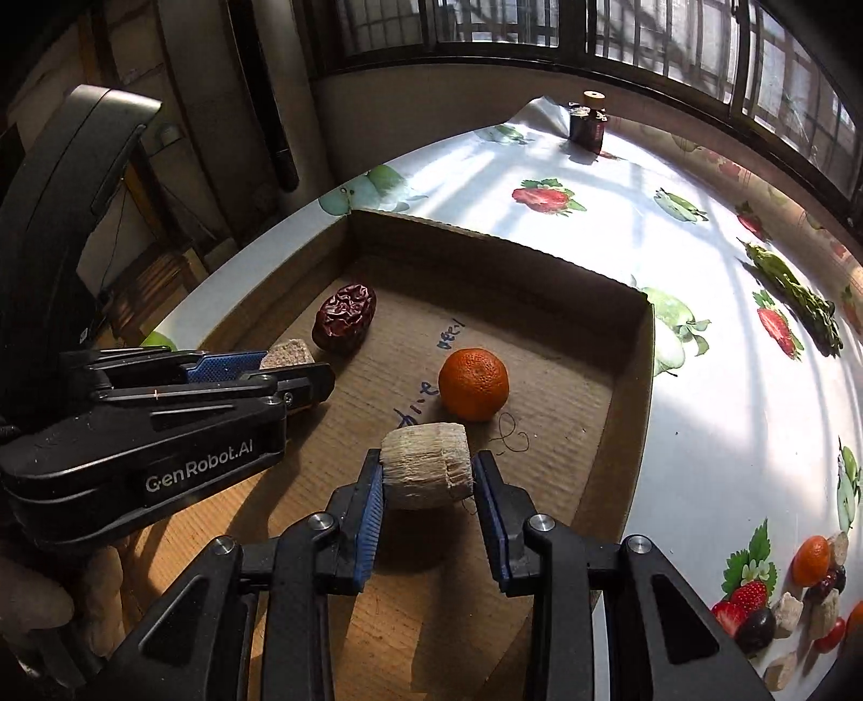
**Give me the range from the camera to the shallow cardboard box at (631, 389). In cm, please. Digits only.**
13.0

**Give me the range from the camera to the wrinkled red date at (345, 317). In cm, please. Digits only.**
16.1

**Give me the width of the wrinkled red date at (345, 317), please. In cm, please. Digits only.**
2.8

